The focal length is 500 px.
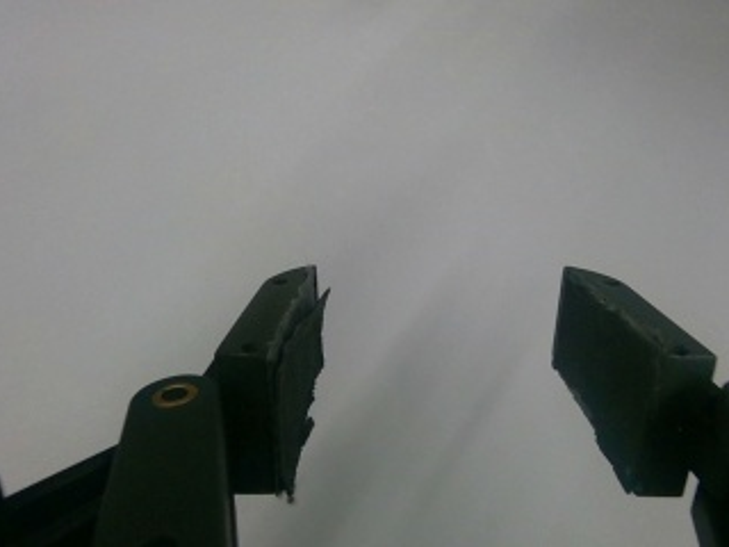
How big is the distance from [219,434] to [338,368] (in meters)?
0.136

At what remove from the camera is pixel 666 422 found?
69 millimetres

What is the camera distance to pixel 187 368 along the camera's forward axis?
19.9 cm

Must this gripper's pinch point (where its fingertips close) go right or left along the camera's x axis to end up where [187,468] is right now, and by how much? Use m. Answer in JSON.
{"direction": "left", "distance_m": 0.037}

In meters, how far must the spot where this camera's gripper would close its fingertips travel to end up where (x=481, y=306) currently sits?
0.100

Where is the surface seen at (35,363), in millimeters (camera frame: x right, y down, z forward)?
(-129, 35, 202)

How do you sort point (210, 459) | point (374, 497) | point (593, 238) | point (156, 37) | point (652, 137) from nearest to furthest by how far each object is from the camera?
point (210, 459) < point (374, 497) < point (593, 238) < point (652, 137) < point (156, 37)

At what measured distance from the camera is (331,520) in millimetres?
172

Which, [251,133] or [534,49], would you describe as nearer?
[251,133]

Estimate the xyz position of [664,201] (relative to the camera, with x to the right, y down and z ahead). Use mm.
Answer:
(145, -35, 229)

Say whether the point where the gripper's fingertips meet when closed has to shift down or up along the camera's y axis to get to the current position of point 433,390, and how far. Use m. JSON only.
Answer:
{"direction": "down", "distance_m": 0.038}

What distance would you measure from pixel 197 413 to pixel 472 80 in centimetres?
25.3

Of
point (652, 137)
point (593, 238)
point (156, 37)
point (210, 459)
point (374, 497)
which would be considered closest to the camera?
point (210, 459)

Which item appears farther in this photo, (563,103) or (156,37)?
(156,37)

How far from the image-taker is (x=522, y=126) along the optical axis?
253 mm

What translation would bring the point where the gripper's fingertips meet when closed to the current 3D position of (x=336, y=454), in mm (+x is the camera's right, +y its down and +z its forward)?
(-27, 59, 69)

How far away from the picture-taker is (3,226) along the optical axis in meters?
0.233

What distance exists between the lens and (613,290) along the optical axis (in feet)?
0.285

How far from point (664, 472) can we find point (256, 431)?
0.201 feet

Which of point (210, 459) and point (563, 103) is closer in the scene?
point (210, 459)

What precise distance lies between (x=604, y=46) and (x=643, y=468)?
0.929 feet

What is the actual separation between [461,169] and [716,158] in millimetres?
133

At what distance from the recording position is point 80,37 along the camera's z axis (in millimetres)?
296

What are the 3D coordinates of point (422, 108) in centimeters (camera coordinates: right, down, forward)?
(3.1, -8.8, 26.1)

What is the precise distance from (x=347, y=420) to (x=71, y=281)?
5.25 inches

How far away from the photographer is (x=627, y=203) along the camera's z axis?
229 millimetres

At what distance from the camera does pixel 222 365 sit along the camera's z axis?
0.240 ft
